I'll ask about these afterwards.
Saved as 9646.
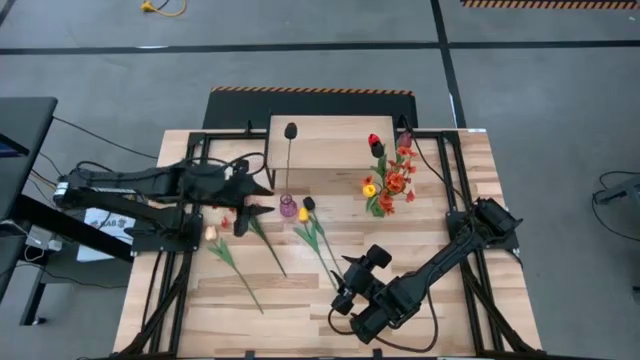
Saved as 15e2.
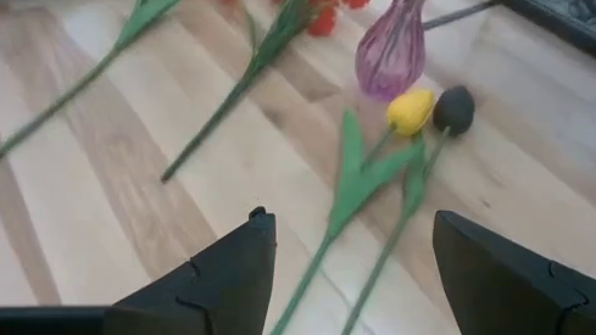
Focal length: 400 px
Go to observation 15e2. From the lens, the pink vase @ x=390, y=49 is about 34.2 centimeters away.
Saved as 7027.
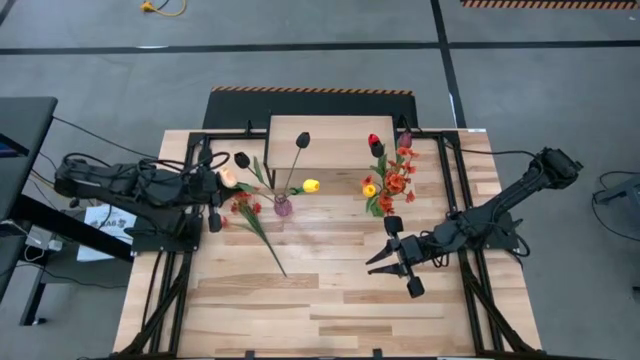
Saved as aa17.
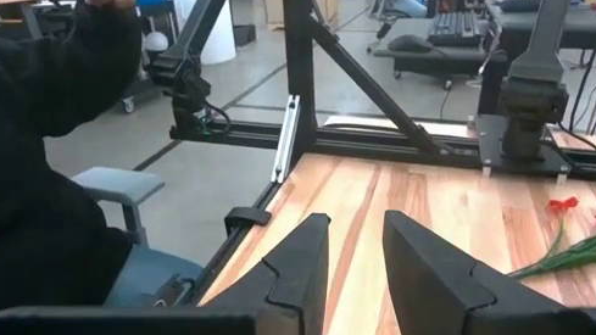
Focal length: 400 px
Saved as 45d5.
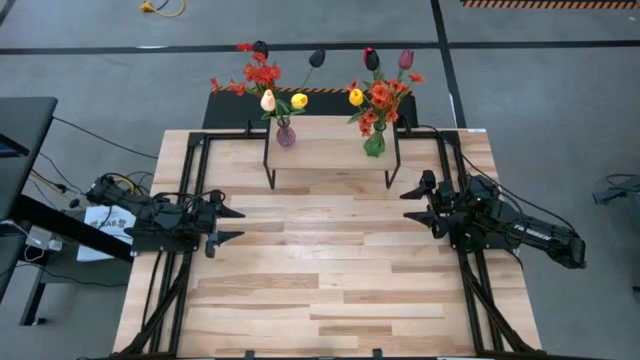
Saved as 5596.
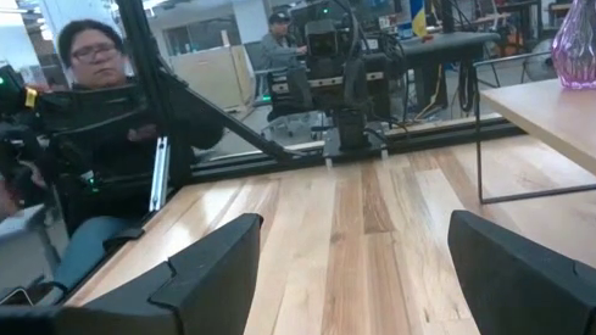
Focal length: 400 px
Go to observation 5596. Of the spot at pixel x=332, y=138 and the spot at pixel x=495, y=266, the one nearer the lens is the spot at pixel x=495, y=266.
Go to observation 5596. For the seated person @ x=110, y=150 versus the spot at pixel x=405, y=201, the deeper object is the seated person @ x=110, y=150.
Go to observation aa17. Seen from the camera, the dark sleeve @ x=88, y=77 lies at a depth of 54.7 centimeters.
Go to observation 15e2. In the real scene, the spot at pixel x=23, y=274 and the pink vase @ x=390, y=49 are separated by 30.9 centimeters, point to point.
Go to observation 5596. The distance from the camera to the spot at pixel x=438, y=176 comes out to 61.3 centimeters.
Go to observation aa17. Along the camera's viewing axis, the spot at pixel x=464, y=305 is 5.9 centimeters out.
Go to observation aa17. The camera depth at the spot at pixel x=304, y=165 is 67.7 centimeters.
